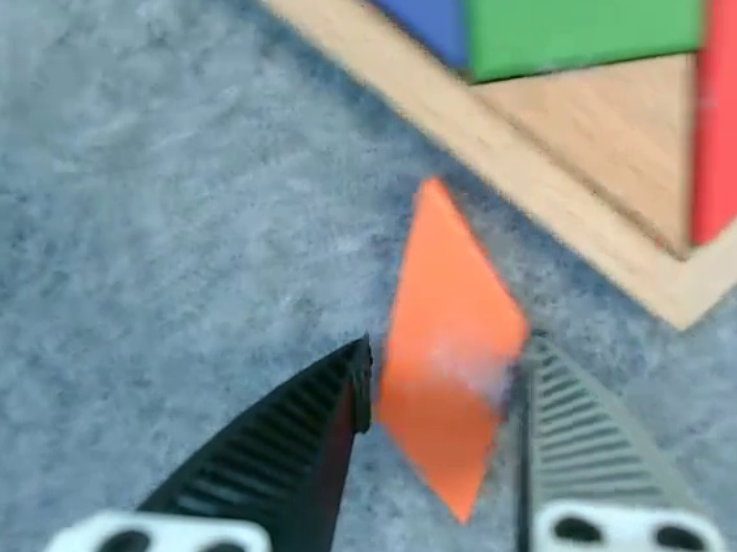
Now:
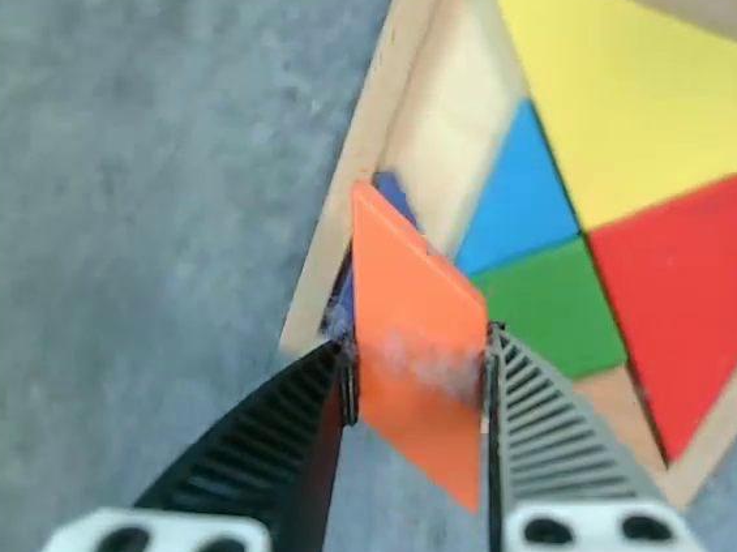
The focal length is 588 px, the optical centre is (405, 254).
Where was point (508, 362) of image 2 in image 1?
on the gripper
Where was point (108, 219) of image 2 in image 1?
out of view
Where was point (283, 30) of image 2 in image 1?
out of view
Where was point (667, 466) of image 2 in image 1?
[689, 253]
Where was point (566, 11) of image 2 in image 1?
out of view
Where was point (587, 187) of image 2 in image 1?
out of view
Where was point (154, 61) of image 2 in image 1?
out of view
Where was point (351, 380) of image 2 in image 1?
on the gripper
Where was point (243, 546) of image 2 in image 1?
on the gripper
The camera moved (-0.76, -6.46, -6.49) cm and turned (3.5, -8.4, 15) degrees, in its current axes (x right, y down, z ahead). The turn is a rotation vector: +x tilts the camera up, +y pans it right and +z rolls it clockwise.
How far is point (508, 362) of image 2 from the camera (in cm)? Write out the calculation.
Same point in image 1: it moves with the camera, so can't triangulate
Estimated depth ≈ 11.5 cm
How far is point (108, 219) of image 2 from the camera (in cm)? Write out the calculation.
Same point in image 1: out of view, so can't triangulate
Estimated depth ≈ 17.0 cm
